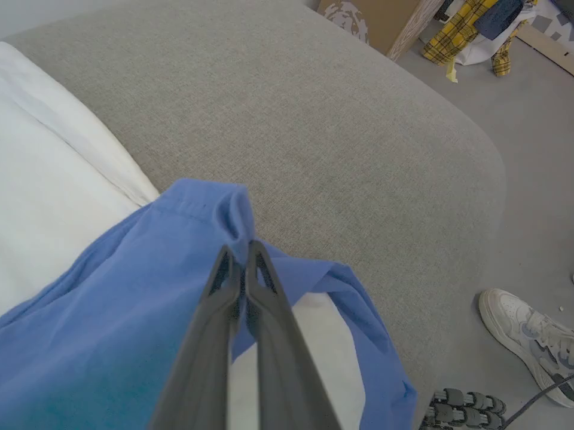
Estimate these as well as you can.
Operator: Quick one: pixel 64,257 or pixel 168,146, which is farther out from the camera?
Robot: Pixel 168,146
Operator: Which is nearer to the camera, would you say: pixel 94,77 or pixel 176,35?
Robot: Pixel 94,77
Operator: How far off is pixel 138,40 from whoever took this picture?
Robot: 28.5 cm
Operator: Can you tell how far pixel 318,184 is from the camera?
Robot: 25.5 cm
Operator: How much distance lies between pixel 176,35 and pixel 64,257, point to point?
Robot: 27.0 cm
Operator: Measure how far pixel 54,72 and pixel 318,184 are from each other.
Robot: 25.1 cm
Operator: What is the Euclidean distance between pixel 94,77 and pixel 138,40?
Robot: 8.0 cm
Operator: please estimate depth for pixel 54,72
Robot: 22.8 cm
